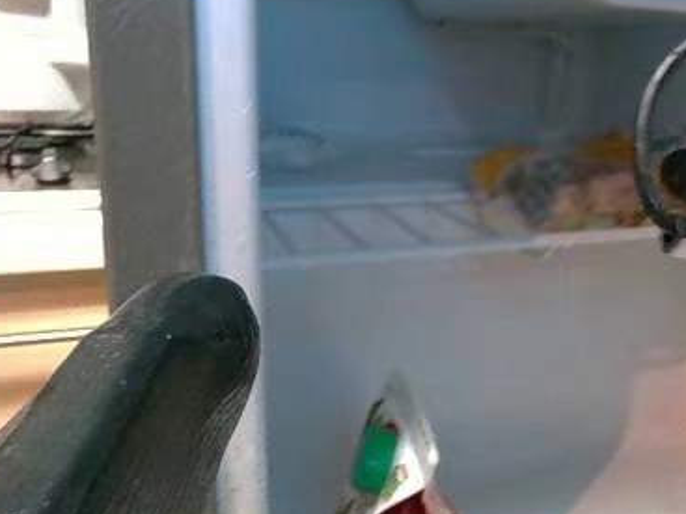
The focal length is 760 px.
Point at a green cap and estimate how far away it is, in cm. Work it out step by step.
Location: (377, 449)
Opposite edges: (365, 492), (384, 428)
Size in the image = sqrt((384 - 365)^2 + (492 - 428)^2) = 67 px
Actual size ≈ 3.0 cm
Depth = focal length * actual size / size in the image = 760 * 3.0 / 67 = 34.0 cm
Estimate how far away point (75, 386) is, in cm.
6.8
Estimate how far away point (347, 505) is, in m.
0.356
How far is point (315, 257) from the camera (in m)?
0.326
